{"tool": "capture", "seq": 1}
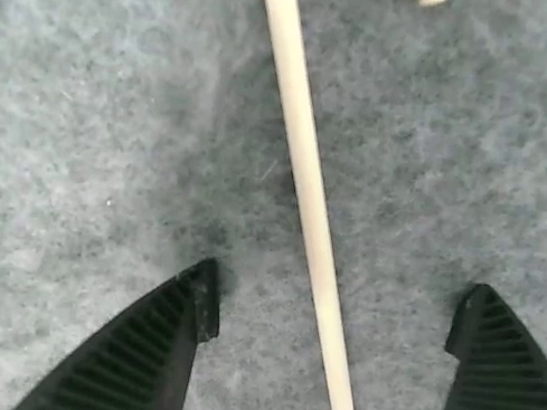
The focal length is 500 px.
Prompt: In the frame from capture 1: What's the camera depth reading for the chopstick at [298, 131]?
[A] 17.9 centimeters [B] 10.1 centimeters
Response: [B] 10.1 centimeters

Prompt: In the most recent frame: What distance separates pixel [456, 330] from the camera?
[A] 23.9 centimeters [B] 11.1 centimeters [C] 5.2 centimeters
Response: [B] 11.1 centimeters

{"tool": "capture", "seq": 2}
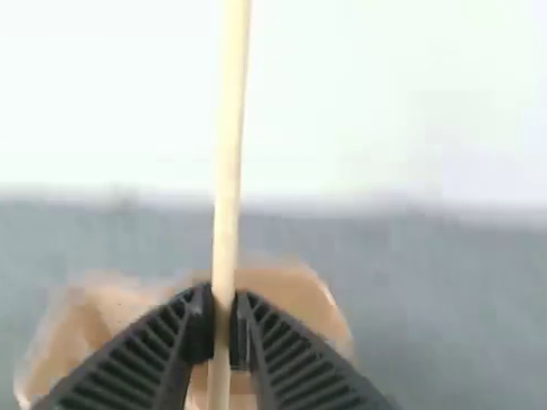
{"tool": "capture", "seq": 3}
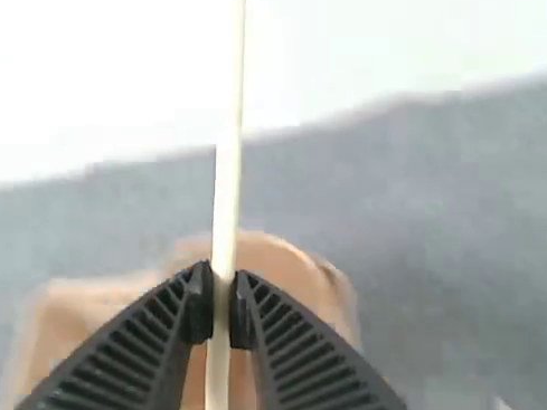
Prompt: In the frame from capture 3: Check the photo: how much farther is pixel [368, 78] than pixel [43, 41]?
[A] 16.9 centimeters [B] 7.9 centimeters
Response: [B] 7.9 centimeters

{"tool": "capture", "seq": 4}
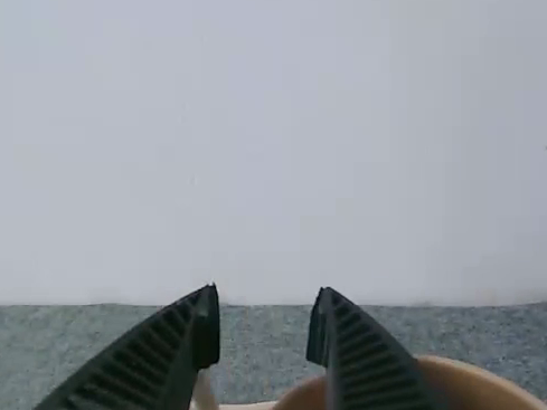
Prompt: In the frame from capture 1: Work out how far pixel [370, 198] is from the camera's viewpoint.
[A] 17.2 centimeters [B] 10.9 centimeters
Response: [B] 10.9 centimeters

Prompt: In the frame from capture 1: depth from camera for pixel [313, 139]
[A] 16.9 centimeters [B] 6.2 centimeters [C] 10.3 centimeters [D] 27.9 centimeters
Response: [C] 10.3 centimeters

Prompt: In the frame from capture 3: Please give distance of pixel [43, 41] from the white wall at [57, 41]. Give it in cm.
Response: 1.1 centimeters

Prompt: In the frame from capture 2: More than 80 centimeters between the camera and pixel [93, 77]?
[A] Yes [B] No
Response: [B] No

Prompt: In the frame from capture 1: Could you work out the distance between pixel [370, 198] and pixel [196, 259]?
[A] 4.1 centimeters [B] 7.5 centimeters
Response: [A] 4.1 centimeters

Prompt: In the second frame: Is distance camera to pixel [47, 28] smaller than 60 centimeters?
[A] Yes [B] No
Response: [A] Yes

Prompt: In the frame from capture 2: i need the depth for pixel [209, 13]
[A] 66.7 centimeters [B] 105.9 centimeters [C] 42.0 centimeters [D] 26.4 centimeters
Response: [C] 42.0 centimeters

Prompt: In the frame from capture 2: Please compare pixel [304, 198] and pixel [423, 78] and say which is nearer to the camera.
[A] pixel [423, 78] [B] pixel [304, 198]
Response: [A] pixel [423, 78]

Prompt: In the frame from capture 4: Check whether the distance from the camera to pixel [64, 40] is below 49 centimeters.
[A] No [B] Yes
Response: [B] Yes

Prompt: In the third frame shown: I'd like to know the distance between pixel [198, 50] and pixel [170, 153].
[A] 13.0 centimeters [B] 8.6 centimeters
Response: [A] 13.0 centimeters

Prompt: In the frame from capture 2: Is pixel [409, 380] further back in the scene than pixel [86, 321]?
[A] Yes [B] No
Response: [A] Yes

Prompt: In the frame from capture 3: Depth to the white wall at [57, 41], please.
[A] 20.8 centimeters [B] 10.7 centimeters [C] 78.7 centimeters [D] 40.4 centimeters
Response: [D] 40.4 centimeters

